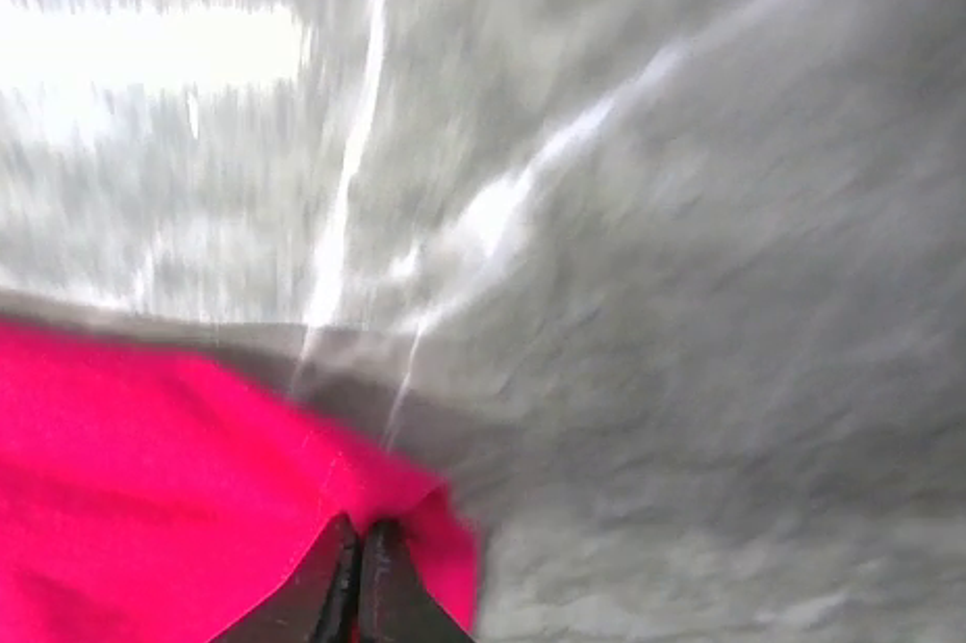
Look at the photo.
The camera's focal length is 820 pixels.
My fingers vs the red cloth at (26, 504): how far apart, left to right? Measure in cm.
Left: 7.3 cm.
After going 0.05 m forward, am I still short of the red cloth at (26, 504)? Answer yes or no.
No.
